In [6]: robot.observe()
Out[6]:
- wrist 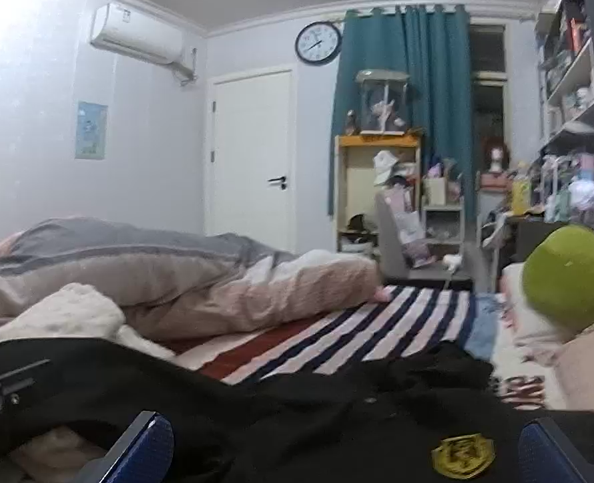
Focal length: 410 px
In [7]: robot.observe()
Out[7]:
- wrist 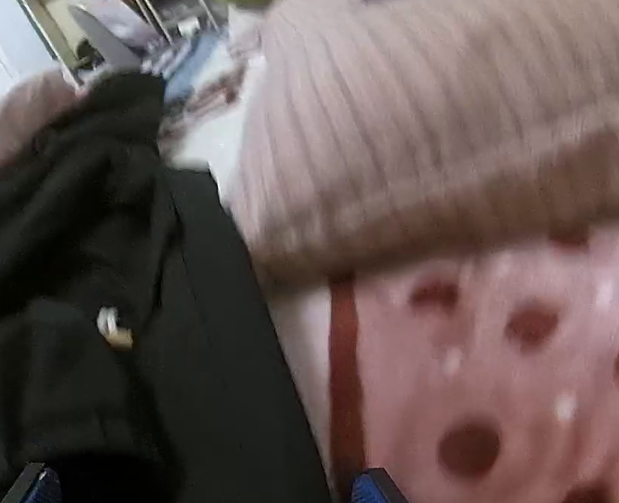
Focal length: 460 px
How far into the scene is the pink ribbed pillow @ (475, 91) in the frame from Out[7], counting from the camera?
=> 0.6 ft.
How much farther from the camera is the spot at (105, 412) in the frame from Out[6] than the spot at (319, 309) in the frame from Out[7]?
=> 0.5 ft.
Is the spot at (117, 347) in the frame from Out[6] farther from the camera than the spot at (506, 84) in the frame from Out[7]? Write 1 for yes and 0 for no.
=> 1
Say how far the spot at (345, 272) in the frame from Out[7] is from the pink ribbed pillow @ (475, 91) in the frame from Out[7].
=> 0.3 ft.
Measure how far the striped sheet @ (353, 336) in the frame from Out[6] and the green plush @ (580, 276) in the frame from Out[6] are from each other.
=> 1.9 ft.
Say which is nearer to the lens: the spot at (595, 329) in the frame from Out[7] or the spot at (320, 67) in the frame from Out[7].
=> The spot at (595, 329) in the frame from Out[7].
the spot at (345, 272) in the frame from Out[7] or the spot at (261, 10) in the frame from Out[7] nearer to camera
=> The spot at (345, 272) in the frame from Out[7].
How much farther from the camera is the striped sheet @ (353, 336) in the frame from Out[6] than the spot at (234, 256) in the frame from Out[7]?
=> 2.8 ft.
